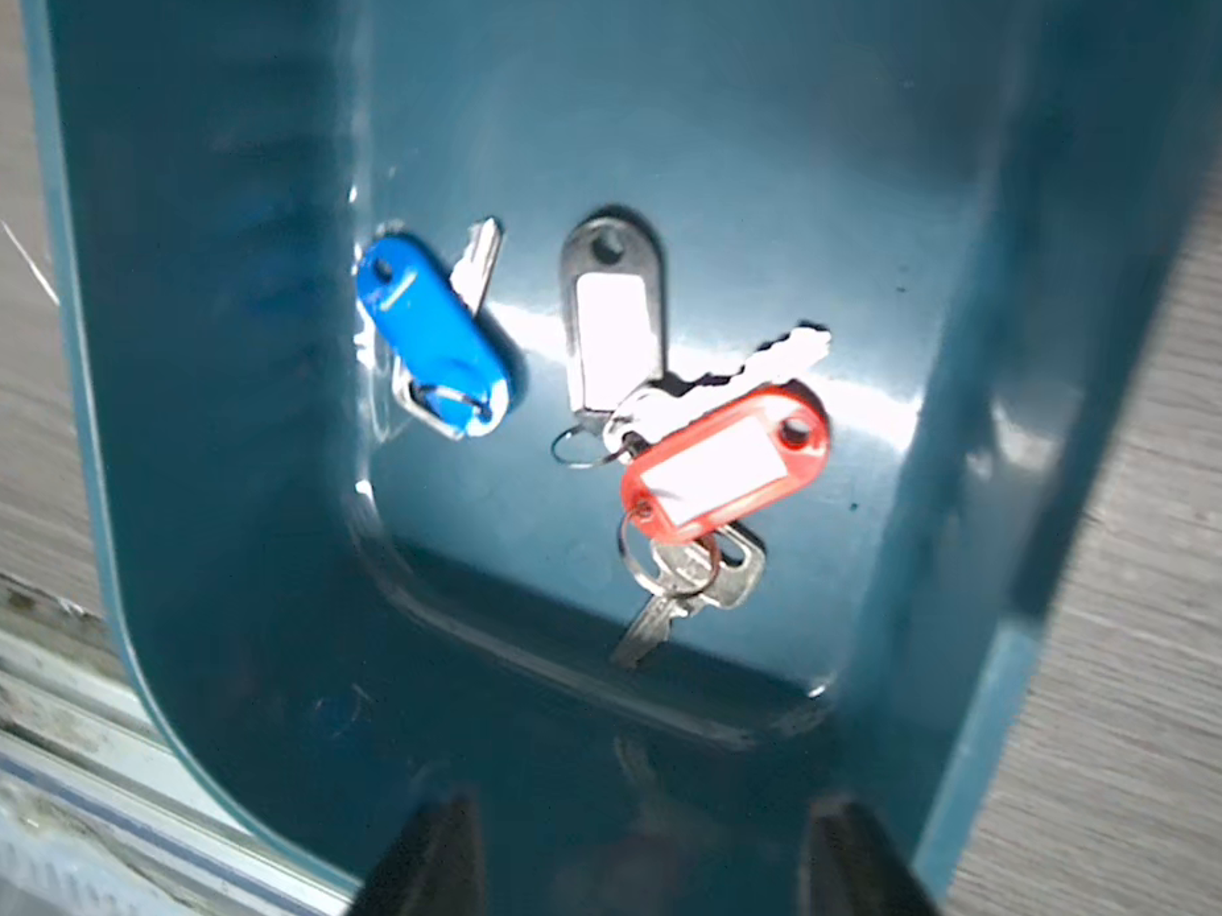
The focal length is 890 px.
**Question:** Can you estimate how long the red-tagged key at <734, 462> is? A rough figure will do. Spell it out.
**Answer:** five centimetres

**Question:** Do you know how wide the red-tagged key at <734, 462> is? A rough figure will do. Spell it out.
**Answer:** two centimetres

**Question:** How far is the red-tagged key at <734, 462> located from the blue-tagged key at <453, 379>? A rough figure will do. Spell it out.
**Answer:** seven centimetres

